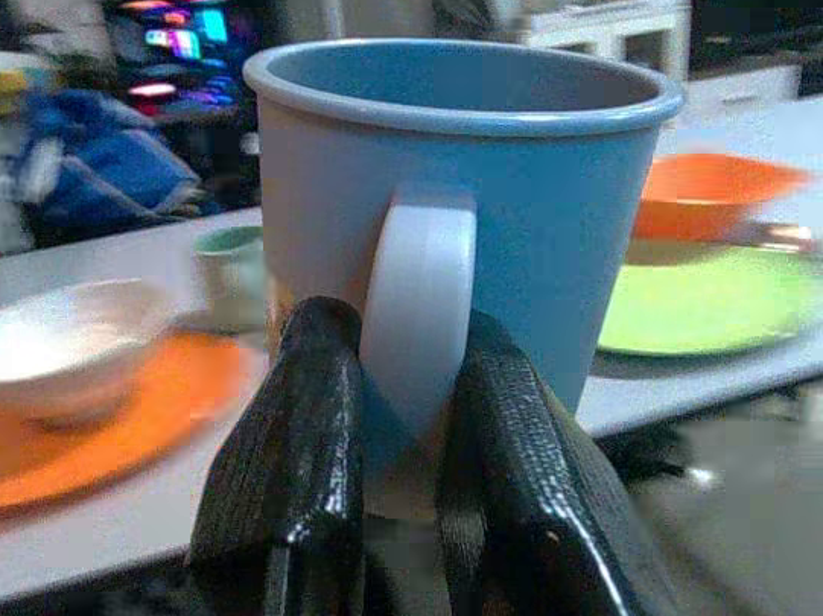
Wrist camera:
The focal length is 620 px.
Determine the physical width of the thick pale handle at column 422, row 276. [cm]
1.2cm
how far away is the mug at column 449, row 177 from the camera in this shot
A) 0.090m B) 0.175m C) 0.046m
A)
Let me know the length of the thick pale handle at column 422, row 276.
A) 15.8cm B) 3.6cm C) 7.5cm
B)
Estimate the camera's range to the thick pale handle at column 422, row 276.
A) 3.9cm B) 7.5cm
B)
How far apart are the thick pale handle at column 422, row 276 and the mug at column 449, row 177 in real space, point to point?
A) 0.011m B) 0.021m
B)
